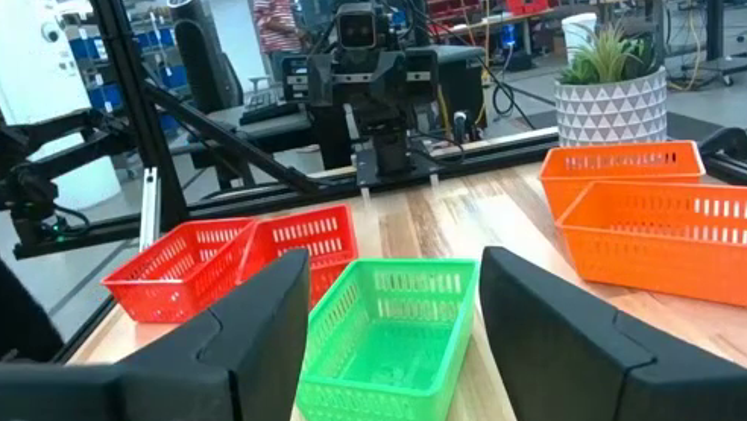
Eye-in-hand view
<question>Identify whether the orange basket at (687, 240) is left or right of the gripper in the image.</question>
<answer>Right</answer>
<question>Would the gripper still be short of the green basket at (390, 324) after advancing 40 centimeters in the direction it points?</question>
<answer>No</answer>
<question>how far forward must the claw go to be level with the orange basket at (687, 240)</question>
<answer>23.4 centimeters</answer>
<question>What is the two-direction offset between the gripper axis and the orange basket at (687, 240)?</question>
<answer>24.6 centimeters to the right, 11.4 centimeters down</answer>
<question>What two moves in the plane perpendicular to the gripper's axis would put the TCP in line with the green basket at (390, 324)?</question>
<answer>2.8 centimeters to the right, 21.1 centimeters down</answer>
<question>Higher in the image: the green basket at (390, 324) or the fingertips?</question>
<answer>The fingertips</answer>
